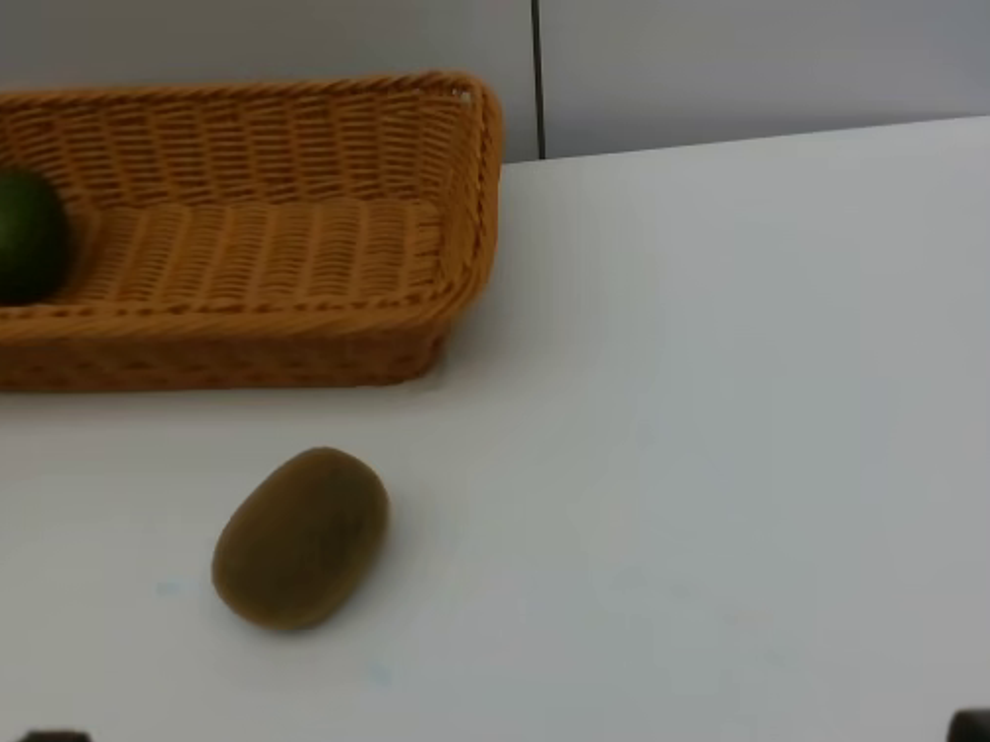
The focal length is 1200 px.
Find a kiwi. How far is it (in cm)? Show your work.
Pixel: (300, 542)
Edge pixels: (234, 610), (373, 471)
Size in pixels = √((373 - 234)² + (610 - 471)²) = 197 px
Physical size ≈ 7.8 cm
Distance from the camera = focal length × physical size / size in pixels = 1200 × 7.8 / 197 = 47.5 cm
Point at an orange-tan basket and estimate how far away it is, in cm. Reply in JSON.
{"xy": [292, 235], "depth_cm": 64.8}
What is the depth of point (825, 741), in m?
0.417
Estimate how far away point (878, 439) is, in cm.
50.9
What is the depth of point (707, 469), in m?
0.505
